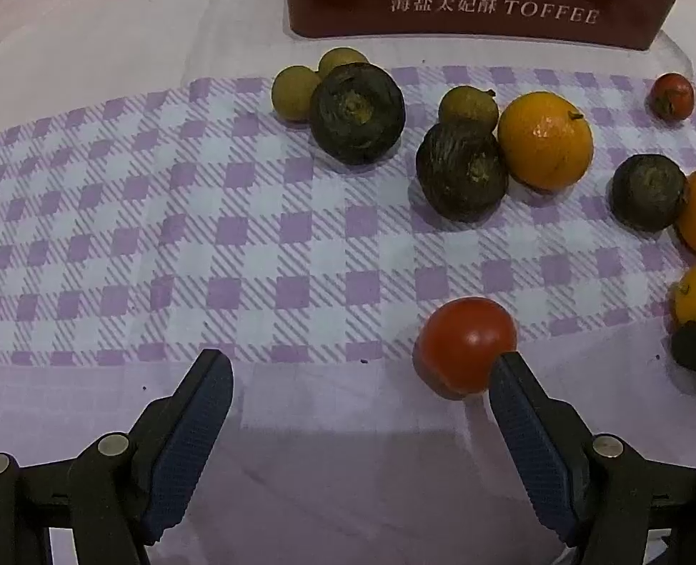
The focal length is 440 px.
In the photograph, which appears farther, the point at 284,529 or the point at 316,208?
the point at 316,208

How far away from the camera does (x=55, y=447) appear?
0.459ft

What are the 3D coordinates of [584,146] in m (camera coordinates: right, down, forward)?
(0.092, -0.051, 0.147)

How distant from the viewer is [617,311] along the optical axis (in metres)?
0.153

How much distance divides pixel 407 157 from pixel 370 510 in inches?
5.44

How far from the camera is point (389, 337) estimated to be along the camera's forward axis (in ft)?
0.504

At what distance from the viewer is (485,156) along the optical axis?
0.506ft

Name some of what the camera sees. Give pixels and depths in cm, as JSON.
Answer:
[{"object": "red tomato", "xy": [464, 344], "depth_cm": 12.8}, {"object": "empty red toffee tin", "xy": [471, 3], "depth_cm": 18.6}]

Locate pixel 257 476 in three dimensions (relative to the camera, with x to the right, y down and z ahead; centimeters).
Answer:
(-3.1, 6.7, 13.8)

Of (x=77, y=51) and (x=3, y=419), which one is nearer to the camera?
(x=3, y=419)

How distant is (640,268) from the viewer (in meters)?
0.159

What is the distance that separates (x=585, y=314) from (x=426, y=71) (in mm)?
136

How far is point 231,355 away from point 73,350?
0.070 metres

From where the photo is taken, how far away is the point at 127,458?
0.245 feet

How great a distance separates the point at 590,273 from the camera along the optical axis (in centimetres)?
15.9

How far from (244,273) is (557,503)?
131 mm

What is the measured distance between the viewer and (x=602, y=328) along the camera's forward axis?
0.152m

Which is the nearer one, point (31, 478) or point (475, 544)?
point (31, 478)
